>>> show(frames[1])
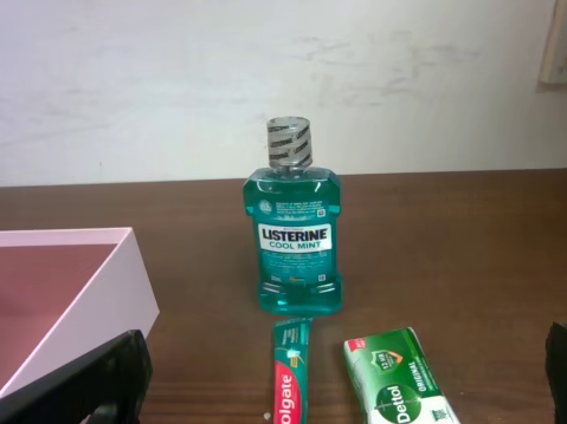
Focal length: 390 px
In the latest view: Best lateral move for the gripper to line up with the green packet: right.
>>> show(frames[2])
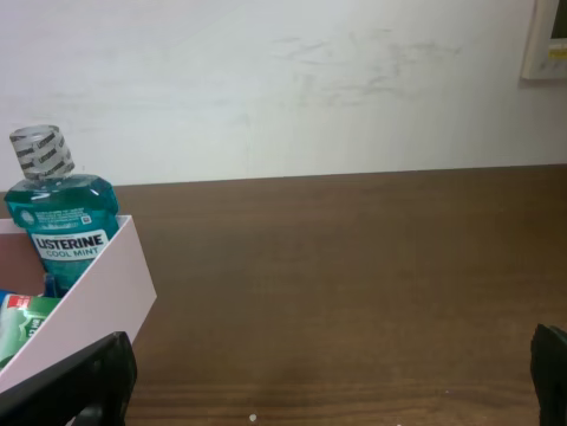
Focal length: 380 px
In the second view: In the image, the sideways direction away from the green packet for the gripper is right.
